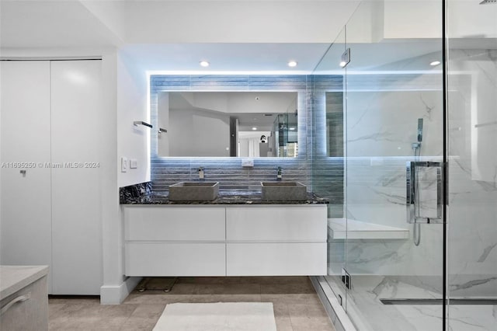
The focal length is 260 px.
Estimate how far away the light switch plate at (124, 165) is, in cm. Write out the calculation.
Edge pixels: (124, 157), (124, 172)
Physical size ≈ 14.0 cm
Apparent size = 172 - 157 = 15 px
Depth = focal length × physical size / apparent size = 260 × 14.0 / 15 = 242.7 cm
